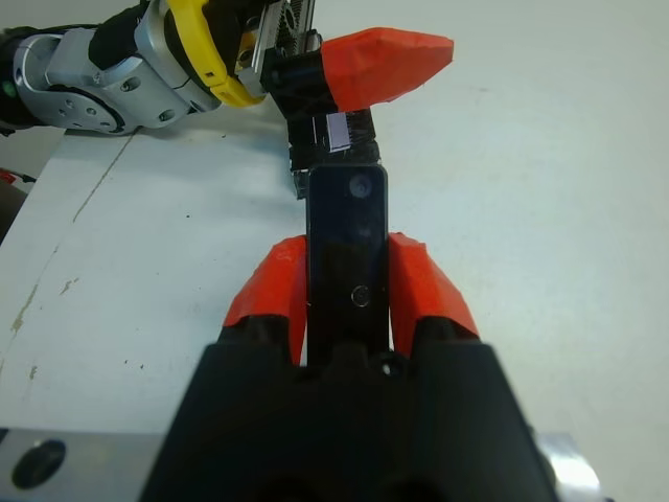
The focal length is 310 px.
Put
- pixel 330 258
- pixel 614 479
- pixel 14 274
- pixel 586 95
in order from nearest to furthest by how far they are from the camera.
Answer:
1. pixel 330 258
2. pixel 614 479
3. pixel 14 274
4. pixel 586 95

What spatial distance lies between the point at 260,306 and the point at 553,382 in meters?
0.16

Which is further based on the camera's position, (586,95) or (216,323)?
(586,95)

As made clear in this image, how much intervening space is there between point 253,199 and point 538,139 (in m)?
0.21

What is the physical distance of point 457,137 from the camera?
0.747 feet

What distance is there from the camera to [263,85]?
144 millimetres

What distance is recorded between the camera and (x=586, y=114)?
239 millimetres

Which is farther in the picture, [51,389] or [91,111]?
[91,111]

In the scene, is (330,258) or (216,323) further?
(216,323)

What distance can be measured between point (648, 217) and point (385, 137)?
18.3cm

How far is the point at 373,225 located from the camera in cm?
11.1

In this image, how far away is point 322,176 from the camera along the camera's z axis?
111mm

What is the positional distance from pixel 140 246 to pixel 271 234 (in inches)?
3.16

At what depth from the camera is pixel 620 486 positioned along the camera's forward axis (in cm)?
14.1

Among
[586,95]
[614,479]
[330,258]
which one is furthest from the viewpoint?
[586,95]

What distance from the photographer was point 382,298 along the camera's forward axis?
111mm

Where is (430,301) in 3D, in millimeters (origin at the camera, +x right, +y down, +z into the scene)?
(22, 8, 80)

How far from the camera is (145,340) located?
170 mm

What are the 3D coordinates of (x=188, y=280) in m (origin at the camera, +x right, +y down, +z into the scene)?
(-0.092, 0.006, 0.184)

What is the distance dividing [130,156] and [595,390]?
321 mm

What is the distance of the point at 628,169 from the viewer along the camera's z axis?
217 millimetres

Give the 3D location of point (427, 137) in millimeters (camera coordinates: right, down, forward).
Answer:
(60, -97, 227)

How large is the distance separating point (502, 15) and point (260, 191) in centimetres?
28.6
